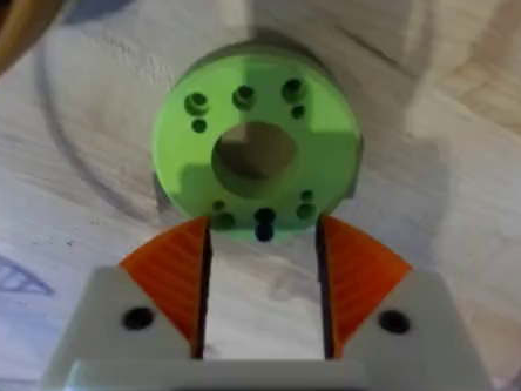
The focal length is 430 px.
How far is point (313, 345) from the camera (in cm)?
28.0
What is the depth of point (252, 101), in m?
0.170
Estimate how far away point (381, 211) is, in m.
0.219
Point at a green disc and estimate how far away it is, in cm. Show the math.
Location: (256, 130)
Edges: (157, 176), (351, 111)
Apparent size = √((351 − 157)² + (176 − 111)²) = 205 px
Real size ≈ 8.6 cm
Depth = focal length × real size ÷ apparent size = 430 × 8.6 ÷ 205 = 18.0 cm
